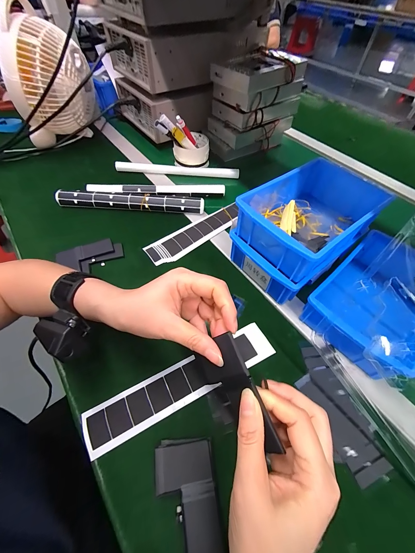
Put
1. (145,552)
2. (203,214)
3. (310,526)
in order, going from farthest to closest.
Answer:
1. (203,214)
2. (145,552)
3. (310,526)

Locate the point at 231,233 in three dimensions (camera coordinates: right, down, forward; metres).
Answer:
(0.038, -0.069, 0.366)

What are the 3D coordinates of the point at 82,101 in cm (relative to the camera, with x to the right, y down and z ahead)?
(-30.0, -41.9, 55.2)

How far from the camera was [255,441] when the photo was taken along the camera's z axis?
0.521 feet

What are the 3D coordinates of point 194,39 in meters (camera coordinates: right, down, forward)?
(-0.029, -0.517, 0.503)

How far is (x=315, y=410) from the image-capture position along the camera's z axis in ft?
0.594

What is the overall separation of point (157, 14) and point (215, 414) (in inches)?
30.54

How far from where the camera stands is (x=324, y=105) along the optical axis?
2.797 ft

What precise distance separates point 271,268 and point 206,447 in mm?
229

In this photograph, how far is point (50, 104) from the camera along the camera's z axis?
0.515m

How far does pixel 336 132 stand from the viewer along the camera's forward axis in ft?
2.558

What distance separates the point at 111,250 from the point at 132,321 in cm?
24.2

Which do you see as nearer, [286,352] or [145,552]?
[145,552]

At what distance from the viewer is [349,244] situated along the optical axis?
355 millimetres

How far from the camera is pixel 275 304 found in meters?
0.362

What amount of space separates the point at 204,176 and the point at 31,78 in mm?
408

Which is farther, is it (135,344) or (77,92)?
(77,92)

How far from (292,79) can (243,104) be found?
13.8 cm

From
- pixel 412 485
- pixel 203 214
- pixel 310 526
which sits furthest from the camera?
pixel 203 214

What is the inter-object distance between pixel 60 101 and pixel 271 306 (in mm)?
633

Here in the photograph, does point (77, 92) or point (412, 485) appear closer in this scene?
point (412, 485)

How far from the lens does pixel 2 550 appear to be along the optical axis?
172 millimetres

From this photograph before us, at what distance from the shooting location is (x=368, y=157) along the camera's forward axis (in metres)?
0.744
